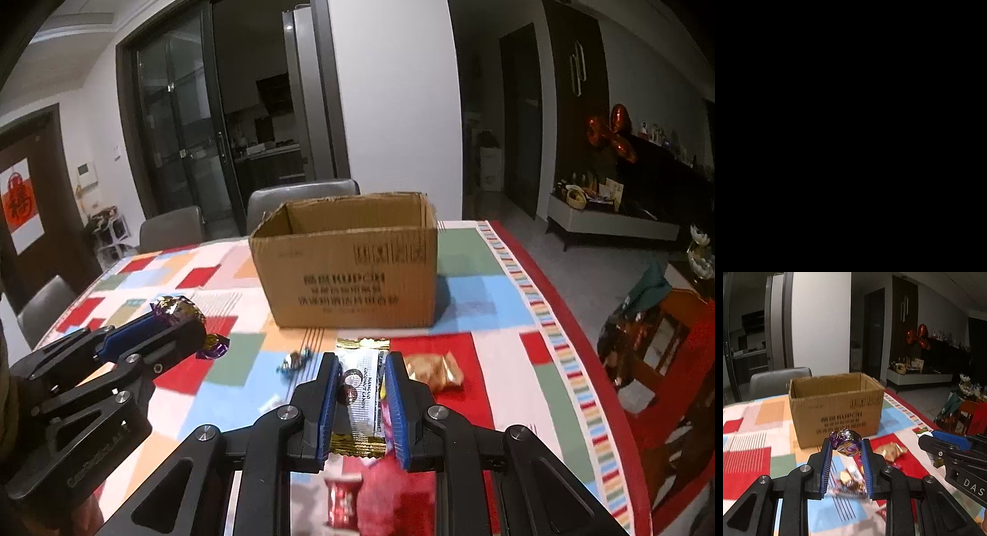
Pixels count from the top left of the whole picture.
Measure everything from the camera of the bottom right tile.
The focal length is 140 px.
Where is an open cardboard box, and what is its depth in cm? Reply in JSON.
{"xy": [836, 409], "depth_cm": 32.5}
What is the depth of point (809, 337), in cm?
120.6
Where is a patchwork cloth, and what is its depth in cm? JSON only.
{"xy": [734, 434], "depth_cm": 37.5}
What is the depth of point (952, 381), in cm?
292.4
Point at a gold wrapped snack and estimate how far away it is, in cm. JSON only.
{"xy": [891, 452], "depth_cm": 30.6}
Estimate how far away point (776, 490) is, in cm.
6.0
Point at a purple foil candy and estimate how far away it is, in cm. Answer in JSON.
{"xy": [847, 440], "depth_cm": 12.6}
